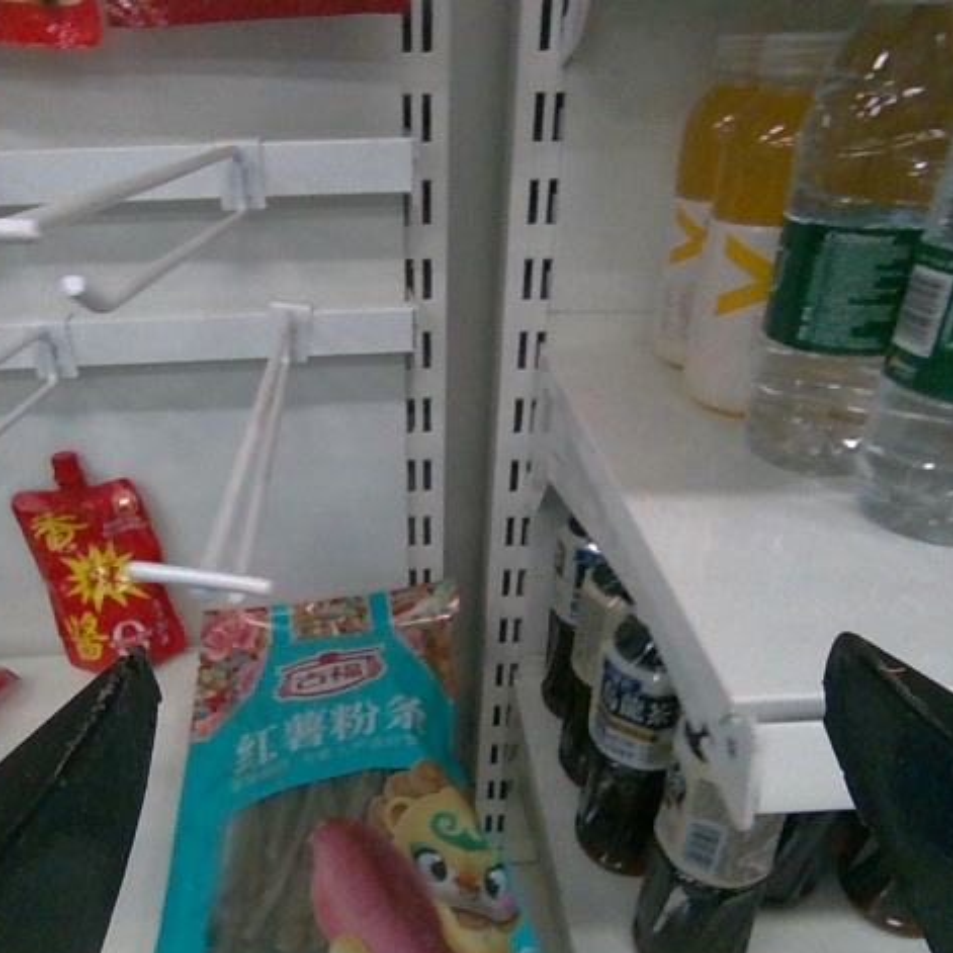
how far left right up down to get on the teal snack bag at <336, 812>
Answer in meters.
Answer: 0.050 left, 0.312 down
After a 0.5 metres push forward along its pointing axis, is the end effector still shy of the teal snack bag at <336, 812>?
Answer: no
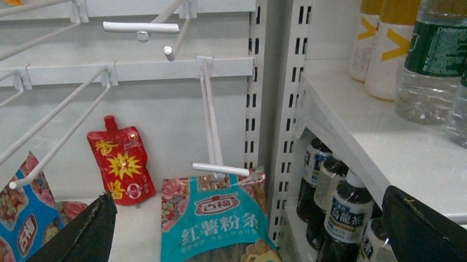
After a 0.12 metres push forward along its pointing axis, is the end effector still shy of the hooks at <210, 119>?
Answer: yes
